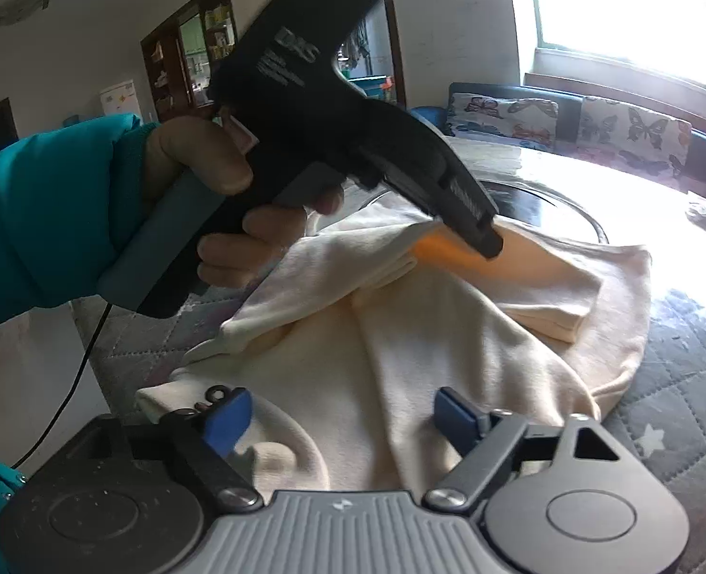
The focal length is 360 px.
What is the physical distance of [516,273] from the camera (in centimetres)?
24.2

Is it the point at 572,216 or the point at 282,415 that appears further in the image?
the point at 572,216

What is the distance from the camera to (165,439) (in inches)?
2.82

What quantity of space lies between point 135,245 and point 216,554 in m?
0.16

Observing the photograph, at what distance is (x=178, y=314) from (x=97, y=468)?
0.820ft

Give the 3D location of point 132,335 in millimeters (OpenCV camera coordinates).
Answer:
(-192, 39, 265)

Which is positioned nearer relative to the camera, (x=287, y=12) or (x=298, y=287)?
(x=287, y=12)

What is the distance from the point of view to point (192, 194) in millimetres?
151

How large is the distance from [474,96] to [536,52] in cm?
88.5

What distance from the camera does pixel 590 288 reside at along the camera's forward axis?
219 millimetres

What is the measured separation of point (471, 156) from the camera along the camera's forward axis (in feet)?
1.81

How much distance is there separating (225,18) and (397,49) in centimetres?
212.2

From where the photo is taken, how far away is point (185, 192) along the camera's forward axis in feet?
0.49

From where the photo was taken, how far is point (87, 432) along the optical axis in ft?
0.21

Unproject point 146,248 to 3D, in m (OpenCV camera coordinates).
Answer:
(-0.103, -0.020, 0.156)

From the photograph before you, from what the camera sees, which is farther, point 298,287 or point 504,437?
point 298,287

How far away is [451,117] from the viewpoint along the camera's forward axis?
1.78 metres
